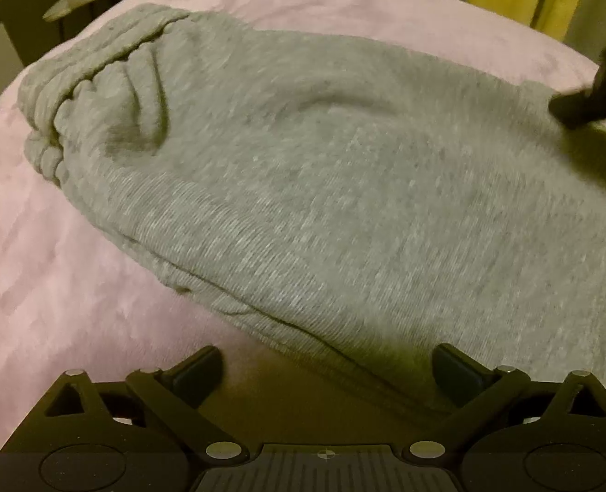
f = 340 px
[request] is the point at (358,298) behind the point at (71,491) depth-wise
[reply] yes
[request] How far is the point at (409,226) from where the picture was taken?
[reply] 16 cm
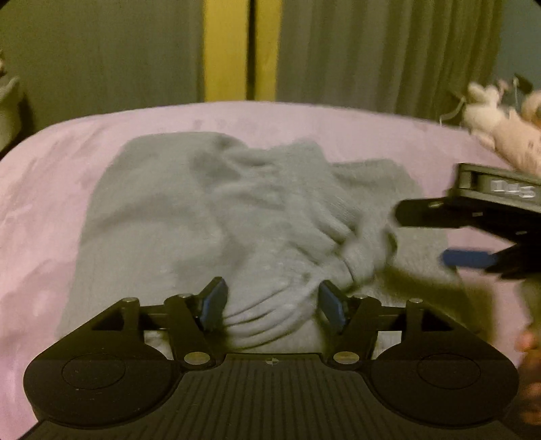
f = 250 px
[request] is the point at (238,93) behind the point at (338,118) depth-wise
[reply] yes
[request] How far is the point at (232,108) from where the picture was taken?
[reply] 52 cm
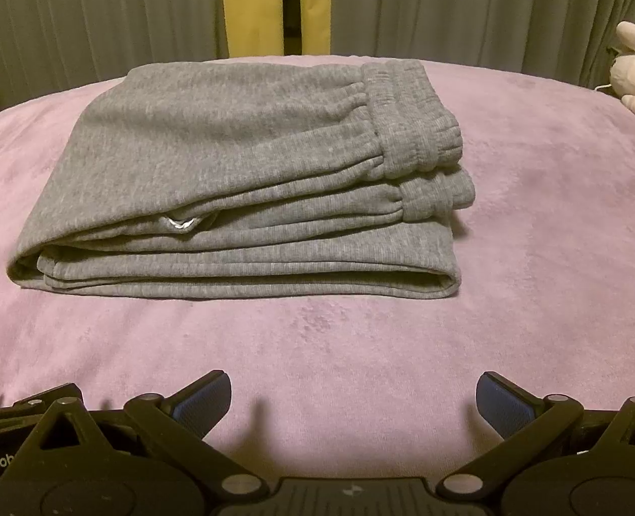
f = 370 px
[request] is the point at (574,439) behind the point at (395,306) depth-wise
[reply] no
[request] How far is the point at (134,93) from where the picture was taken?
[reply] 31 cm
